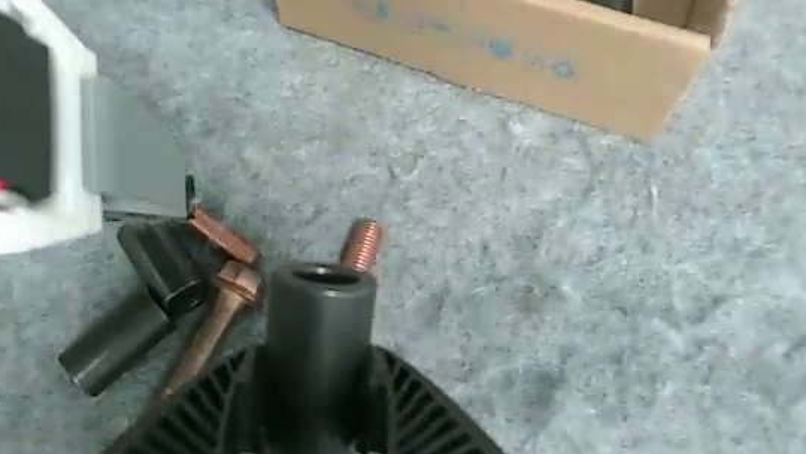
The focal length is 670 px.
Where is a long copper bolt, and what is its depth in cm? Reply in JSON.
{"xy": [360, 254], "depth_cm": 22.3}
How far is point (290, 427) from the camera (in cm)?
11.9
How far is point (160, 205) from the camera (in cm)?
15.8
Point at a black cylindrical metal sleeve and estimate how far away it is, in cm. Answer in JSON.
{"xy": [314, 357], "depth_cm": 11.6}
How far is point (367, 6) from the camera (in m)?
0.240
